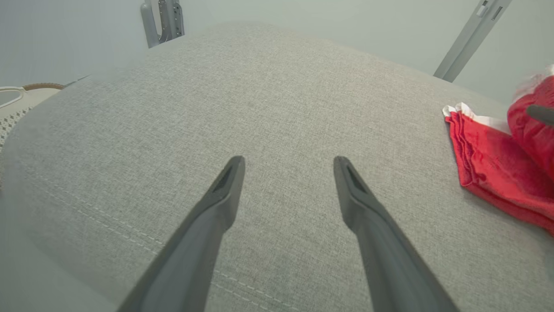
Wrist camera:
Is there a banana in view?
no
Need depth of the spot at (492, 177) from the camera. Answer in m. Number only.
0.189
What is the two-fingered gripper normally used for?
grasping objects
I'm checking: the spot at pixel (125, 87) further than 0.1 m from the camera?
yes
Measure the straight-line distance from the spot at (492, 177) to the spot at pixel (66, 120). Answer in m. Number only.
0.393
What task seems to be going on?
handling or folding cloth
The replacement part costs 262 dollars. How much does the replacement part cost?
262 dollars
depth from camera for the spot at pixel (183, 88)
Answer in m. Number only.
0.246
